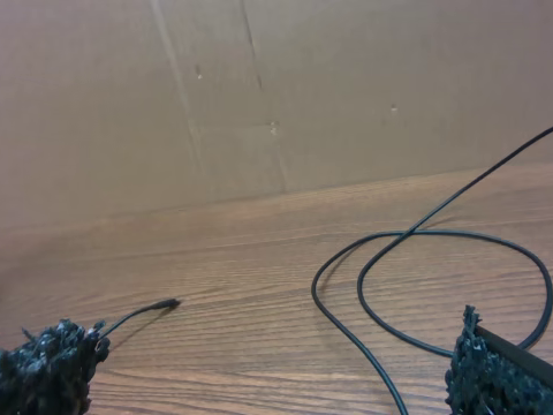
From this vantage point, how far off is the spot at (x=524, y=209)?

17.4 inches

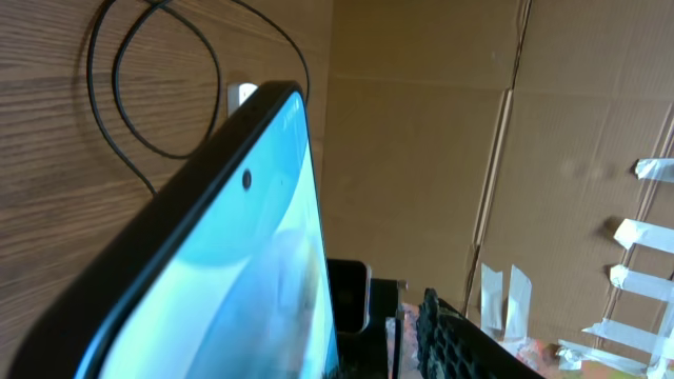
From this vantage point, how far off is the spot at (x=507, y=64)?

29.4 inches

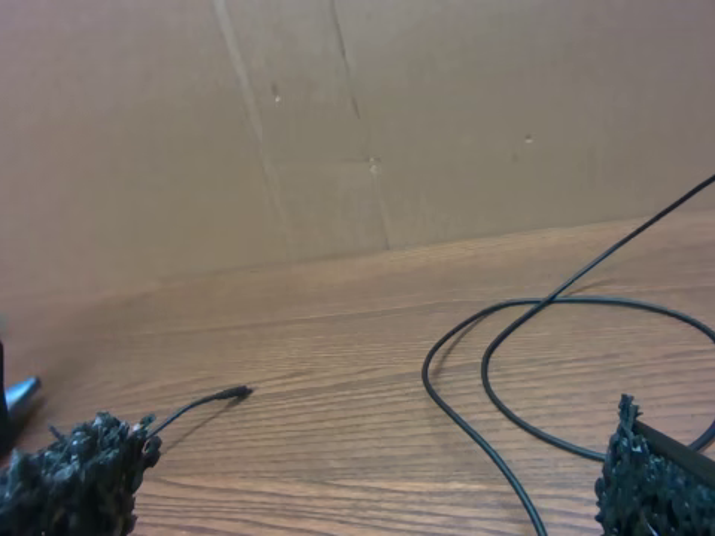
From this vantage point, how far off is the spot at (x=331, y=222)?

26.3 inches

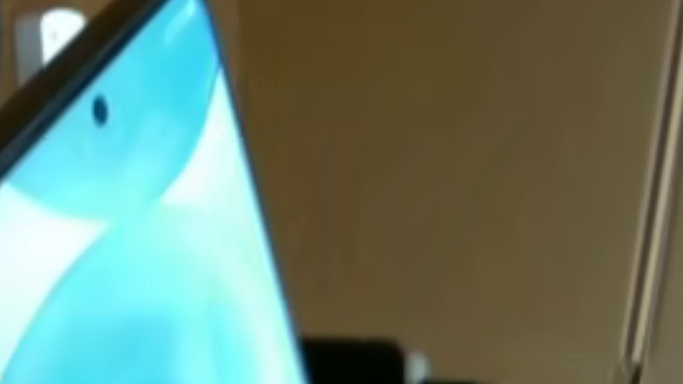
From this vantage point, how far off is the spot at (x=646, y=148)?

33.5 inches

